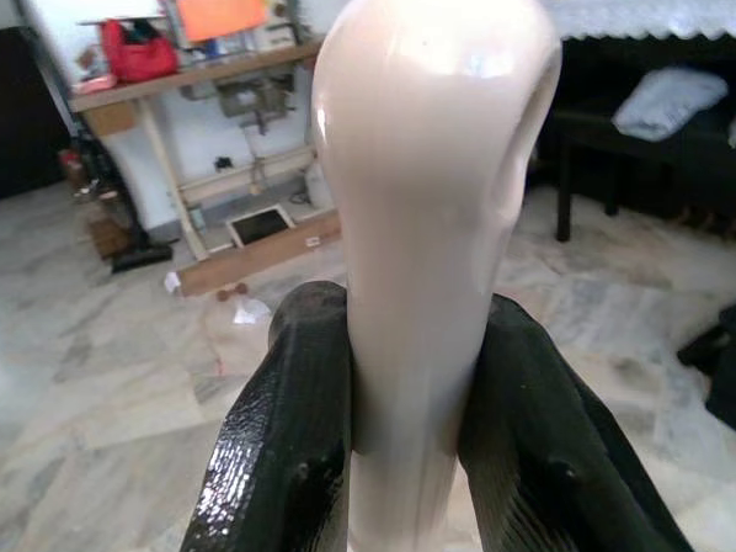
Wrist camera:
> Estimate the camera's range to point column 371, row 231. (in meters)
0.061 m
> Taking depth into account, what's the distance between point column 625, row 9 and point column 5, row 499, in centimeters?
176.6 cm
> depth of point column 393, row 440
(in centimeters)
7.8 cm
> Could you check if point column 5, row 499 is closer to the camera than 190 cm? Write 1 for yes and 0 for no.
1
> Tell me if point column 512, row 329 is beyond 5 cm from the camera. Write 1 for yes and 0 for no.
1
